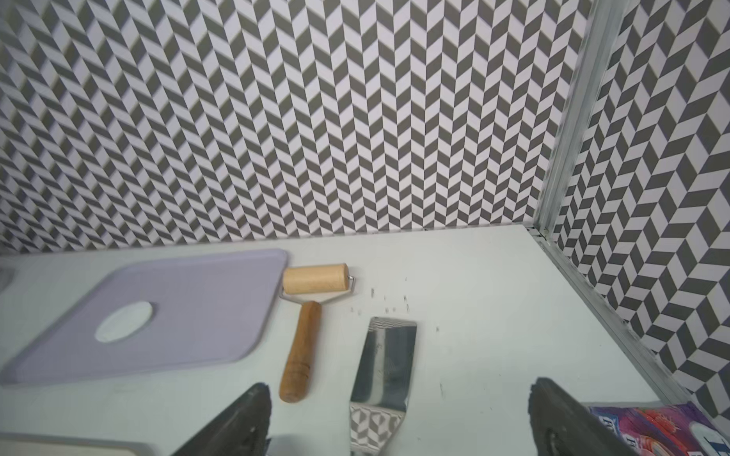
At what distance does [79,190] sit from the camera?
534 millimetres

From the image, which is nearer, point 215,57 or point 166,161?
point 215,57

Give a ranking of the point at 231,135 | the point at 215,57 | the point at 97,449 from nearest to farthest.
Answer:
the point at 97,449 → the point at 215,57 → the point at 231,135

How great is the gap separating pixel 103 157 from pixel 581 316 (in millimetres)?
833

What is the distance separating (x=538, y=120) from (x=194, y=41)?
58.0 cm

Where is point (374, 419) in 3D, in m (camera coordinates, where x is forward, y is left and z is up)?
(0.260, -0.011, -0.181)

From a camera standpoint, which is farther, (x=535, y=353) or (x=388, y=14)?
(x=388, y=14)

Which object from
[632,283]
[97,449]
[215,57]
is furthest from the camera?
[215,57]

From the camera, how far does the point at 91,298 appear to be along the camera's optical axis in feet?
1.477

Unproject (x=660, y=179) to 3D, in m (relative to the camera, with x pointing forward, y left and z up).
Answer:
(0.316, -0.373, 0.057)

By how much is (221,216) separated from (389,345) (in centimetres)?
43.5

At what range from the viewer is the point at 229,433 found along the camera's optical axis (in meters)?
0.071

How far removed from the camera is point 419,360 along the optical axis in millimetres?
311

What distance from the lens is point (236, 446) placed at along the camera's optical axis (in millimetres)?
75

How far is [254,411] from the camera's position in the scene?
0.084 metres

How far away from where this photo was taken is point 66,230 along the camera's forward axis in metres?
0.578

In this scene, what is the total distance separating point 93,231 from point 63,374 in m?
0.361

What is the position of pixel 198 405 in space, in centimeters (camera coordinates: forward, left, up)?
(28.9, 18.2, -18.1)

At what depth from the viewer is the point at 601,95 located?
0.397 meters

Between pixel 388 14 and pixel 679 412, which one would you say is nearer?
pixel 679 412

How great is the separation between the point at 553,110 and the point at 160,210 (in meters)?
0.776

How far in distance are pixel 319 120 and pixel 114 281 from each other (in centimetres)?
45.7

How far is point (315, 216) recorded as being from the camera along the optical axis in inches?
22.07
